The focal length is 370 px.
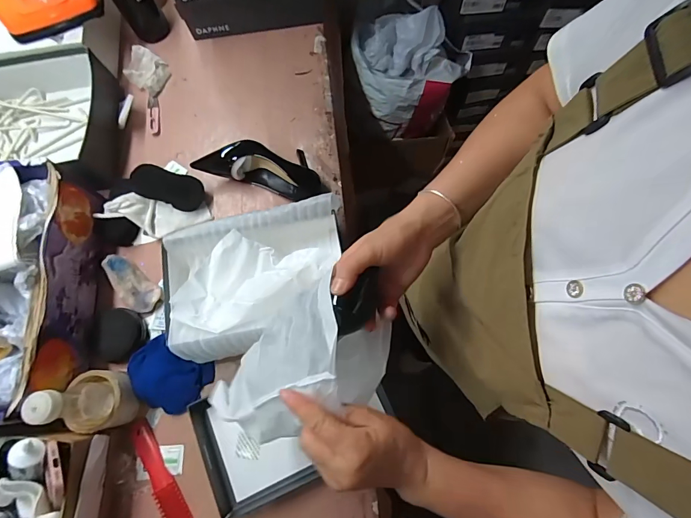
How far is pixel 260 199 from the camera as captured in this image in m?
0.752

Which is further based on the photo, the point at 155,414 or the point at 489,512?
the point at 155,414

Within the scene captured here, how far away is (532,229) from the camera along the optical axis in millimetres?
286

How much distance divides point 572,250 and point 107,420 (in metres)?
0.666

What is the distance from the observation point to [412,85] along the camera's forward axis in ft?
2.996

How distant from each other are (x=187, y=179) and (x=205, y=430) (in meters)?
0.456

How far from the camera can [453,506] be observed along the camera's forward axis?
325 mm

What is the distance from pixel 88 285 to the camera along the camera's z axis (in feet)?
2.207

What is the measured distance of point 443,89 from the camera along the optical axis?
947 millimetres

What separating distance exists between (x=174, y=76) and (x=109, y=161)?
9.42 inches

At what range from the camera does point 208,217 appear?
0.730m

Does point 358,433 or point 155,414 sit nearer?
point 358,433

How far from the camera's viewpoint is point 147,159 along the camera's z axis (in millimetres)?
777

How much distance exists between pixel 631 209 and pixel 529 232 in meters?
0.076

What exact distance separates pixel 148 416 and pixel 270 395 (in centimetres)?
40.8

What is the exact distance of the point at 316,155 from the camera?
2.493ft

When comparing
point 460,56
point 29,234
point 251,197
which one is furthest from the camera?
point 460,56

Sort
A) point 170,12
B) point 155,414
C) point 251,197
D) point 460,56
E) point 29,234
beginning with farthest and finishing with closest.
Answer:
point 460,56 > point 170,12 > point 251,197 > point 155,414 > point 29,234

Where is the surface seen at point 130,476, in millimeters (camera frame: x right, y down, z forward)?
(-345, 349, 601)

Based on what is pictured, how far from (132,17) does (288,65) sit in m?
0.345

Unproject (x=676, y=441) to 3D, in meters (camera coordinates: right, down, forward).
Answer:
(0.179, 0.099, 0.196)

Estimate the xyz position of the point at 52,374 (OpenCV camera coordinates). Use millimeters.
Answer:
(-443, 175, 570)

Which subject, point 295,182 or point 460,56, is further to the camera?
point 460,56
